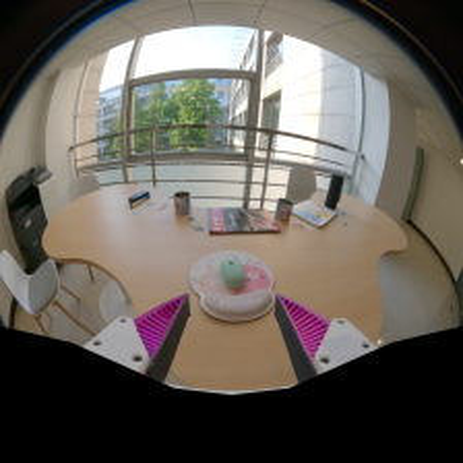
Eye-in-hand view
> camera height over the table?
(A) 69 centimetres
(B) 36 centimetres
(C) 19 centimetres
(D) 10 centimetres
B
